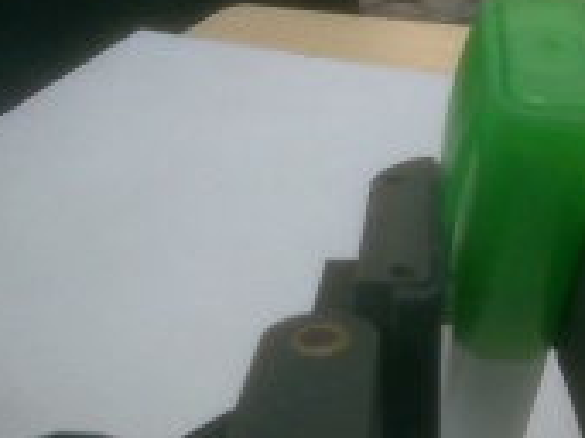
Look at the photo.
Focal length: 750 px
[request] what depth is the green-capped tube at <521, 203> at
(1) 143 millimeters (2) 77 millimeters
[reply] (2) 77 millimeters
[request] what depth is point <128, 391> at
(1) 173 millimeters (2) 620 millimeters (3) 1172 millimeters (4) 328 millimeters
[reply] (4) 328 millimeters
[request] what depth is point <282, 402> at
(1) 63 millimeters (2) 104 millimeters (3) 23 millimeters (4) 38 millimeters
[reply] (1) 63 millimeters
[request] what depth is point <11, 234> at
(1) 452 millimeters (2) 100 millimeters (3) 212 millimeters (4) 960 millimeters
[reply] (1) 452 millimeters
